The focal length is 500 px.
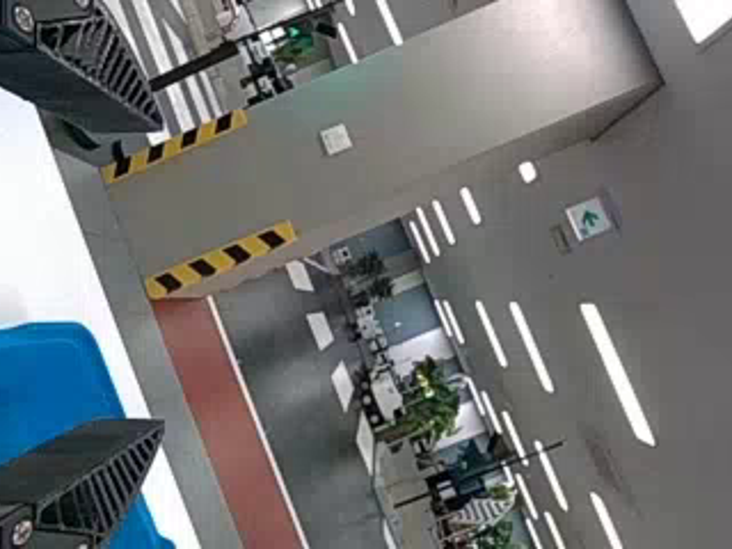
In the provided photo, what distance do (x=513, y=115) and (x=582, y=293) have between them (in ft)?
8.09

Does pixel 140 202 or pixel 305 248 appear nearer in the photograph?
pixel 140 202

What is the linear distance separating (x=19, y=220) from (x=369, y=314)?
9.12 meters

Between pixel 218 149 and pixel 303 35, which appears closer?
pixel 218 149

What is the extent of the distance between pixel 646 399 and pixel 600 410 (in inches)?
47.75

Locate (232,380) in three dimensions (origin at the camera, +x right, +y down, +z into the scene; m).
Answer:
(-0.877, 0.695, 3.214)

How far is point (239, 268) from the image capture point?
263.9 cm

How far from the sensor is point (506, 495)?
8707 millimetres

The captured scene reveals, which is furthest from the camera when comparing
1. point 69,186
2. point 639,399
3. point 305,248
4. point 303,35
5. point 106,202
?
point 303,35

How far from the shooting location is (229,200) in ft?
7.96

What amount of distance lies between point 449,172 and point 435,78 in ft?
1.50

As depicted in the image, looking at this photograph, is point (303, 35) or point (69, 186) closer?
point (69, 186)

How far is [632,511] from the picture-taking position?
5.44 meters

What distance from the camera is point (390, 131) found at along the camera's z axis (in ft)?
7.92

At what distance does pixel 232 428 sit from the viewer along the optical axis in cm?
288.4

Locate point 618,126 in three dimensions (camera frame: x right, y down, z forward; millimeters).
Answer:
(1425, -836, 2847)

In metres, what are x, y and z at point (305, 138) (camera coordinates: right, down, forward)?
(-0.301, -0.672, 2.434)

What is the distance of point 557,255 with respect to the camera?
4.54m

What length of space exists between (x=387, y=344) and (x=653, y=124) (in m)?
7.39

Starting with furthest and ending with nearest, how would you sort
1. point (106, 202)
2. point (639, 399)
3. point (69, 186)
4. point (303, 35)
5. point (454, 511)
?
point (454, 511) > point (303, 35) > point (639, 399) > point (106, 202) > point (69, 186)

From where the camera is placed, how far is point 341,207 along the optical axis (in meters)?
2.40

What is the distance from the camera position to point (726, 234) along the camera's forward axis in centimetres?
240.8

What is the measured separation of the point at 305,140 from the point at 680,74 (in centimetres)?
172.7
